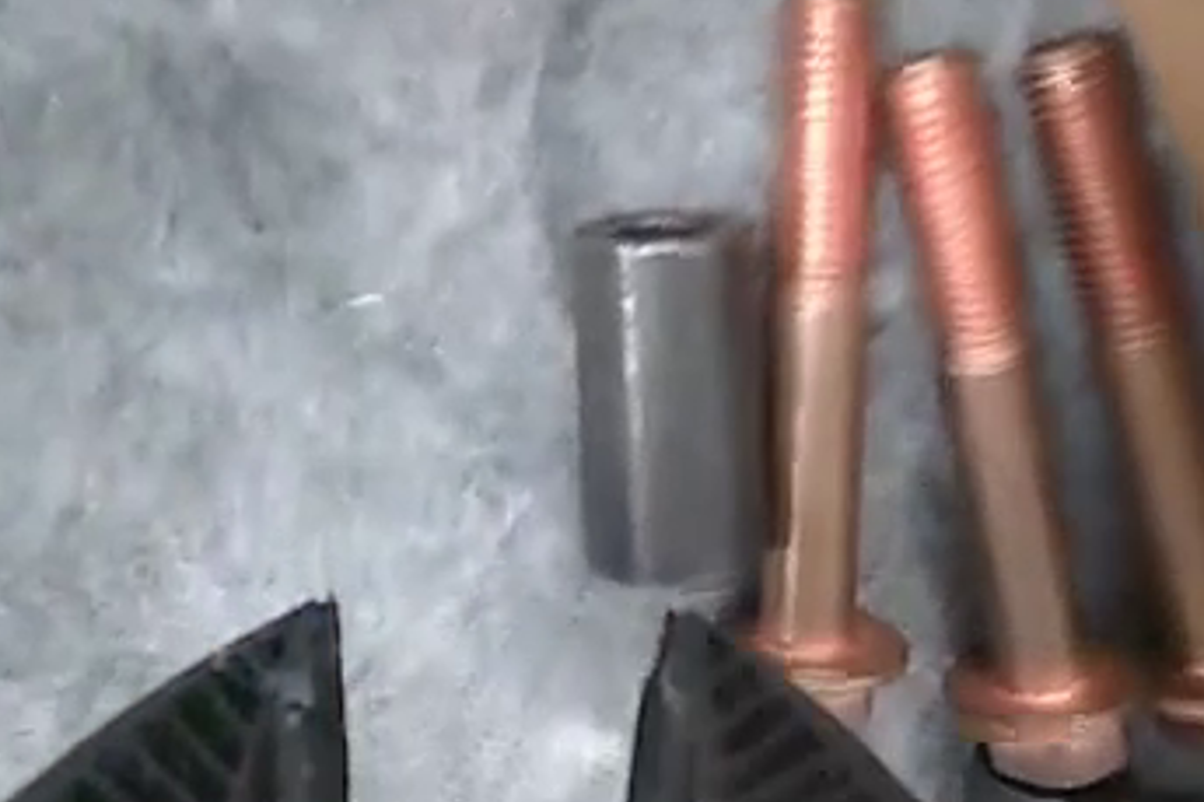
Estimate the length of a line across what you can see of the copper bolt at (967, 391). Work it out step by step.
Actual span ~ 7.5 cm
Opposite edges: (890, 80), (1065, 787)
Span in the image = sqrt((1065 - 890)**2 + (787 - 80)**2) = 728 px
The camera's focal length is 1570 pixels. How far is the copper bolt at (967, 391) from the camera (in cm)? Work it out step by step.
Depth = focal length * actual span / span in the image = 1570 * 7.5 / 728 = 16.2 cm
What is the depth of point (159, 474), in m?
0.17
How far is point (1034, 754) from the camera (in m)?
0.16
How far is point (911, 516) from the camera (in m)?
0.17
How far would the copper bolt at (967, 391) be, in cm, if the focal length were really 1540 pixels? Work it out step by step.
Depth = focal length * actual span / span in the image = 1540 * 7.5 / 728 = 15.9 cm
